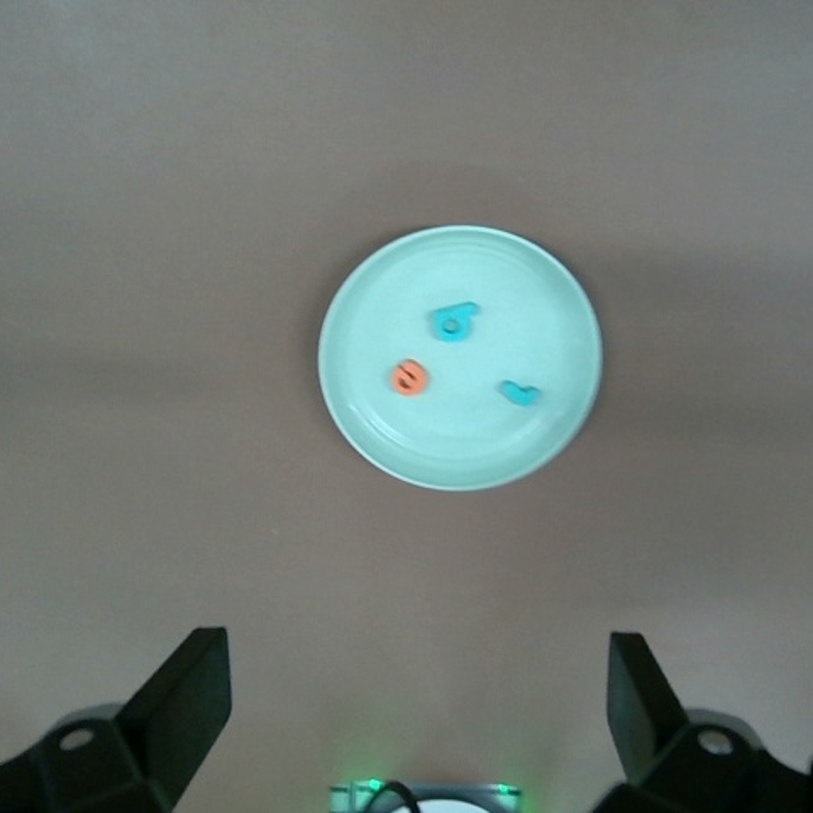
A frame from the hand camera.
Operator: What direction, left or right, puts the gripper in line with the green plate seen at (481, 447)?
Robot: right
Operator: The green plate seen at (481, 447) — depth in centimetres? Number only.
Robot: 51.3
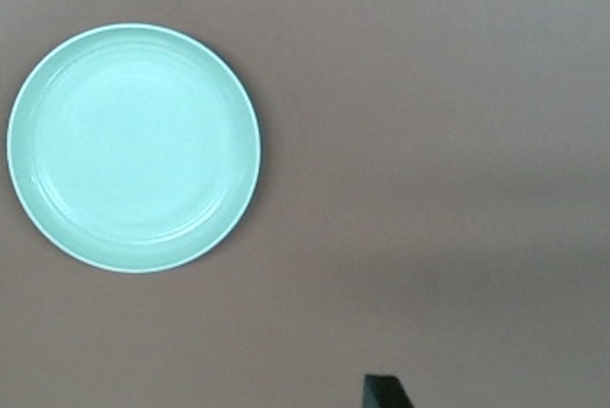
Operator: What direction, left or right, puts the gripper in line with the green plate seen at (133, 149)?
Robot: left
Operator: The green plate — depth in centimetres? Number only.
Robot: 55.1
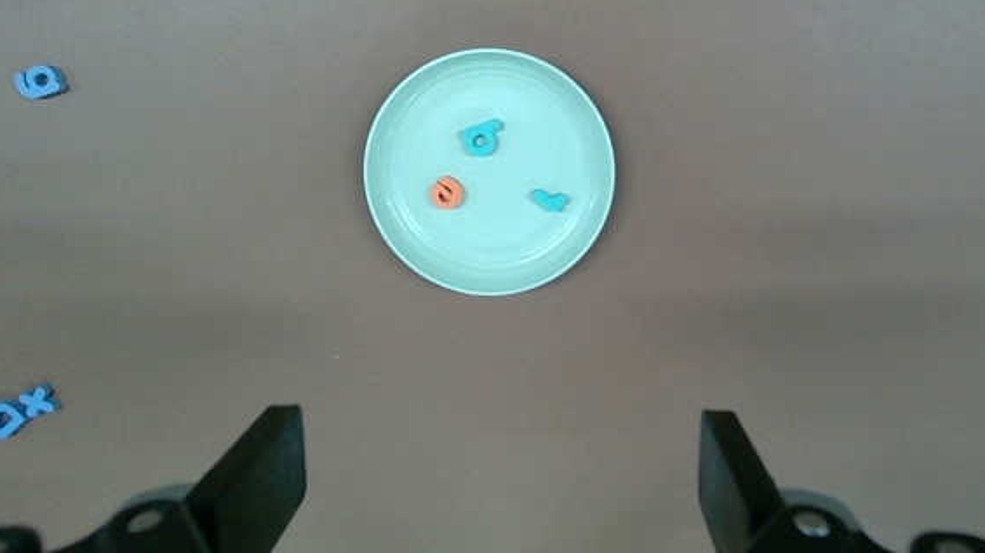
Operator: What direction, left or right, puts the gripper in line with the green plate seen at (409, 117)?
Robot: left
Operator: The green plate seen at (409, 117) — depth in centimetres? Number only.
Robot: 54.1
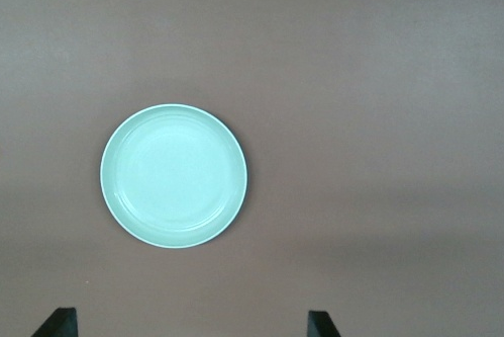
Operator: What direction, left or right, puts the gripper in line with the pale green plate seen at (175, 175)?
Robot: left
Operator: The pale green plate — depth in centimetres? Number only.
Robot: 54.9
